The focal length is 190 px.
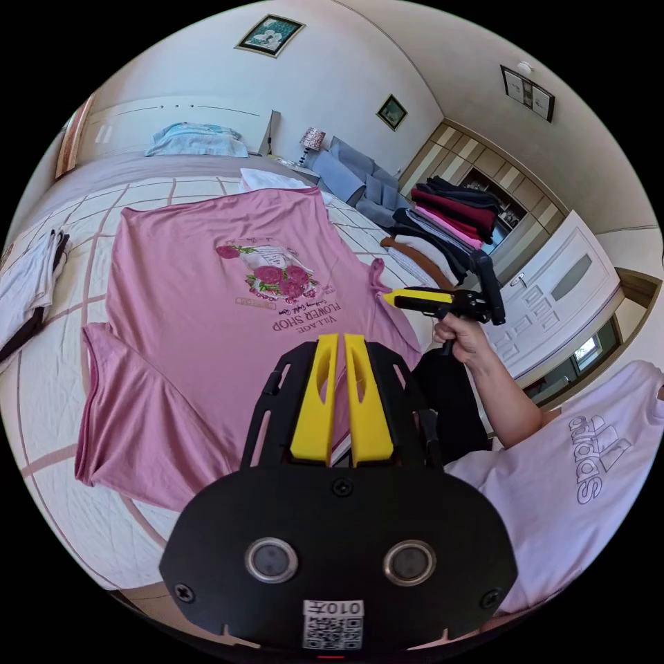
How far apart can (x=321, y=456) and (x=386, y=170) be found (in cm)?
406.1

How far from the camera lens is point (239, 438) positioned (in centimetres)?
17.1

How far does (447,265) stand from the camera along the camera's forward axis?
625 millimetres

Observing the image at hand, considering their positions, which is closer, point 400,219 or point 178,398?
point 178,398

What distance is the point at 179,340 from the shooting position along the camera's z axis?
0.188 m

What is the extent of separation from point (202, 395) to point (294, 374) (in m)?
0.151

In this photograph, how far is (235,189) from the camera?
1.783 ft

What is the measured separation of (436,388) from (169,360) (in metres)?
0.559

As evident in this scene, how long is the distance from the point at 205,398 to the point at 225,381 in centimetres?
3.0

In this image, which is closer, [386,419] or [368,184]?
[386,419]

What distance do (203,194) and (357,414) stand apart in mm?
746

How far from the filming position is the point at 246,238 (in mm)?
366

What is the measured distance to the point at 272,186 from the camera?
1.645ft

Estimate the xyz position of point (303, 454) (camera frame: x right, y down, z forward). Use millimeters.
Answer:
(-11, 41, 61)

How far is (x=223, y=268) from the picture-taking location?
0.937 ft

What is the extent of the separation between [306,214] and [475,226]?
575 mm

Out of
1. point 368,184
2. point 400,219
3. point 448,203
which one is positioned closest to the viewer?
point 448,203

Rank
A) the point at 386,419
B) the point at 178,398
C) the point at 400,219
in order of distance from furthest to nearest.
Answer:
the point at 400,219, the point at 178,398, the point at 386,419

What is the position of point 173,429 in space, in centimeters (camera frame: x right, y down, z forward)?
(-15.6, 8.8, 13.7)

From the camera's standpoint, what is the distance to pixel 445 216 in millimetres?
539

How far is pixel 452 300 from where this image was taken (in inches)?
10.54

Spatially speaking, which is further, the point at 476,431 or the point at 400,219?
the point at 400,219

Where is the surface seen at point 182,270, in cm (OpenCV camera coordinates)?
(-24.3, -11.1, 24.5)
